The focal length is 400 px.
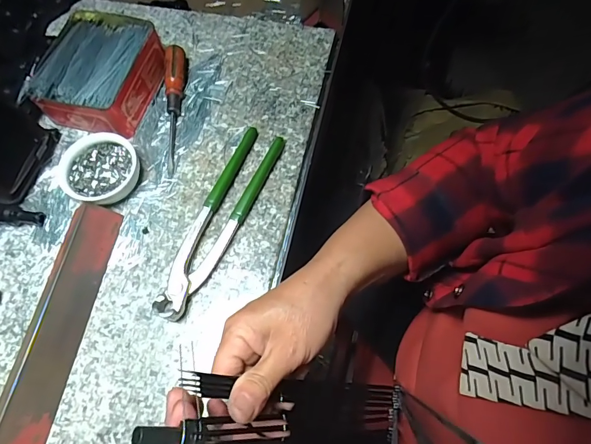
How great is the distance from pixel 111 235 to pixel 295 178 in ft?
0.599

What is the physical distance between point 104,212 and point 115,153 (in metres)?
0.063

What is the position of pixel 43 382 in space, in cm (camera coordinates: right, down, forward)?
(-20.0, 12.7, 31.7)

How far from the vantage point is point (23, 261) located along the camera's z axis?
376 mm

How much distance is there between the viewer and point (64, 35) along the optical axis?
437 mm

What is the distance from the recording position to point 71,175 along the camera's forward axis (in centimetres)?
39.1

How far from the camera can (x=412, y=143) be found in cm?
114.6

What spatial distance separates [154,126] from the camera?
429mm

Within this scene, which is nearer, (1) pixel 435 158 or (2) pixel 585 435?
(2) pixel 585 435

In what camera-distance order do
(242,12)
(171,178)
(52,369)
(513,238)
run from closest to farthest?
(513,238) → (52,369) → (171,178) → (242,12)

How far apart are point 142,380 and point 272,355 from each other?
13.3 cm

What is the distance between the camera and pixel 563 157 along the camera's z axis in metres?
0.259

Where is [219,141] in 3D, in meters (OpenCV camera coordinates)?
(-0.080, -0.084, 0.419)

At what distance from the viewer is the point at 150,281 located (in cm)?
36.0

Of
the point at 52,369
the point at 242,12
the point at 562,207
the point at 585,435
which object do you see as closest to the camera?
the point at 585,435

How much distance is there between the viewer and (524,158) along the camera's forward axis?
29.3 centimetres

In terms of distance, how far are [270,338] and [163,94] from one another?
307 millimetres

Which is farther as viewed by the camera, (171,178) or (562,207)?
(171,178)

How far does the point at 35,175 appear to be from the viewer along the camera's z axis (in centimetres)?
40.8

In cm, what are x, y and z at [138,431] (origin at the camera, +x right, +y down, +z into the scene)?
(-8.2, 10.9, 20.8)

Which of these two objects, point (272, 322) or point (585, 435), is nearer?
point (585, 435)

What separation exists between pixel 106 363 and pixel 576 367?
331 mm

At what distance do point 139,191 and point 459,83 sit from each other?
1142 millimetres
